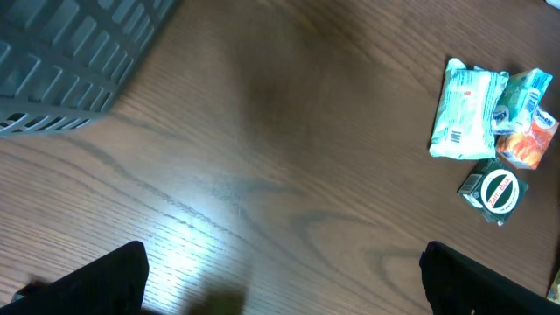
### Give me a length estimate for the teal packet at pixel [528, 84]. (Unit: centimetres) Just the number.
8.1

